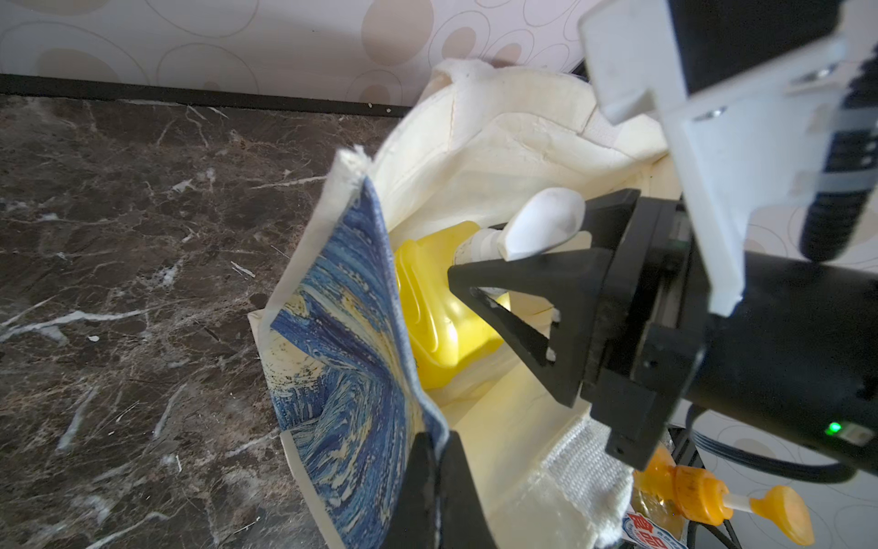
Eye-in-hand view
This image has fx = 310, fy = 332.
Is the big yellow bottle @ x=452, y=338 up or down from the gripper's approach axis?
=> Down
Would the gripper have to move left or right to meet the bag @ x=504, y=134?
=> Right
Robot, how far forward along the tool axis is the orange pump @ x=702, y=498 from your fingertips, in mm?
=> Approx. 75 mm
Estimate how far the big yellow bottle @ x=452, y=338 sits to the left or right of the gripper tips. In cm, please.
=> Right: 1.0 cm
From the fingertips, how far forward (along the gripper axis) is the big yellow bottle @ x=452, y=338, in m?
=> Approx. 0.081 m
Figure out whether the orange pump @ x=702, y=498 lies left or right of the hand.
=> Right
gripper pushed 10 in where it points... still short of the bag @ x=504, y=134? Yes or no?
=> No
